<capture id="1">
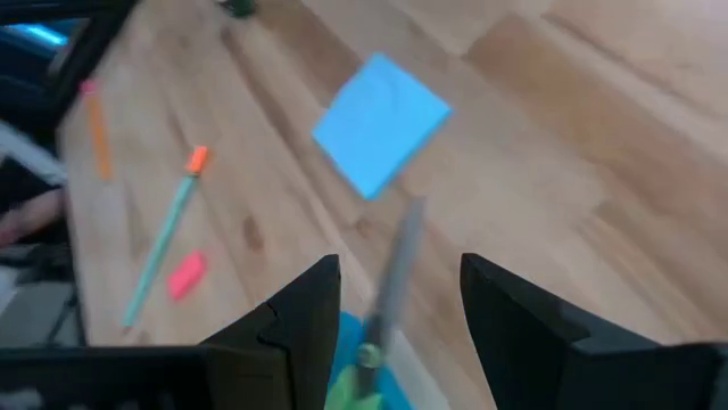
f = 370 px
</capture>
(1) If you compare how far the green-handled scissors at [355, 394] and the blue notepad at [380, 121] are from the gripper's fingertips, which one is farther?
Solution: the blue notepad
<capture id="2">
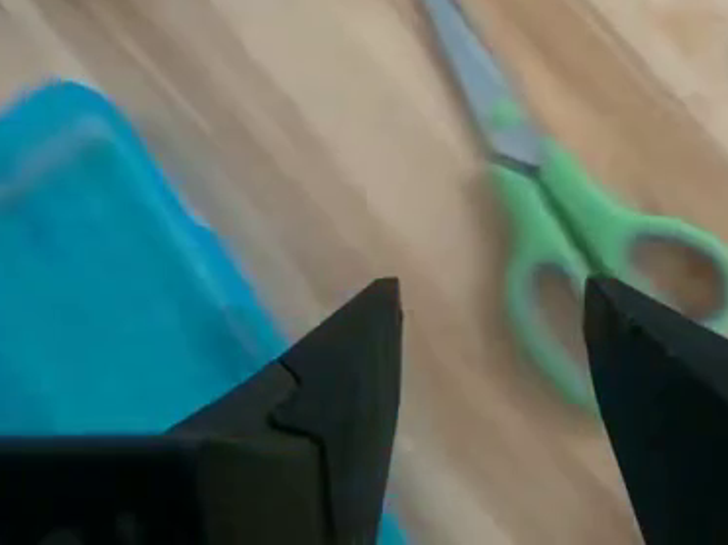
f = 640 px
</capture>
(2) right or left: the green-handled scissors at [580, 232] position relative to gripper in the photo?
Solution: right
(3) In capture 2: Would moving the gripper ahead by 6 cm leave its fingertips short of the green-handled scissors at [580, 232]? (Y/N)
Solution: Y
